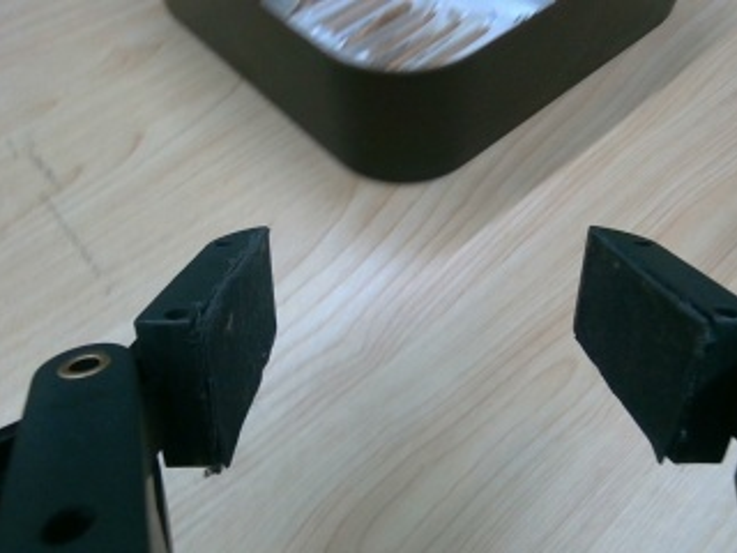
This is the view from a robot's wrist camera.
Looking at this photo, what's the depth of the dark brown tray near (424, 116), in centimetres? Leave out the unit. 20.4
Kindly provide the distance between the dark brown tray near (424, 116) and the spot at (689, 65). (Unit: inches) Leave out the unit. 7.0
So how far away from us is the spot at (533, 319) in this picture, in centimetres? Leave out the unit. 19.7
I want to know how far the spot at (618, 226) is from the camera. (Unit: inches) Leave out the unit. 8.5
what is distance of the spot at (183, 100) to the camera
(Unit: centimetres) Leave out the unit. 27.8
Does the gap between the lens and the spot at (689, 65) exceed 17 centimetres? yes
